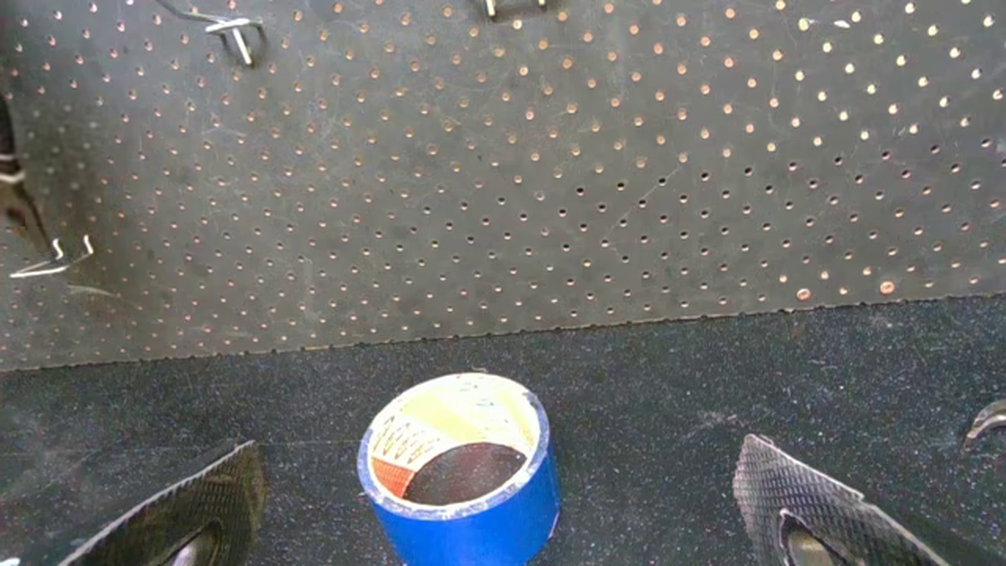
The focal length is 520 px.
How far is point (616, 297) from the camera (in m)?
0.365
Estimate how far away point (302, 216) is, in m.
0.363
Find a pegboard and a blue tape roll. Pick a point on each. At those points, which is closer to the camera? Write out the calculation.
Pegboard: at (582, 164), depth ≈ 32.3 cm
Blue tape roll: at (491, 529), depth ≈ 21.6 cm
Depths: 21.6 < 32.3
Closer to the camera: blue tape roll
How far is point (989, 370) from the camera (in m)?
0.283
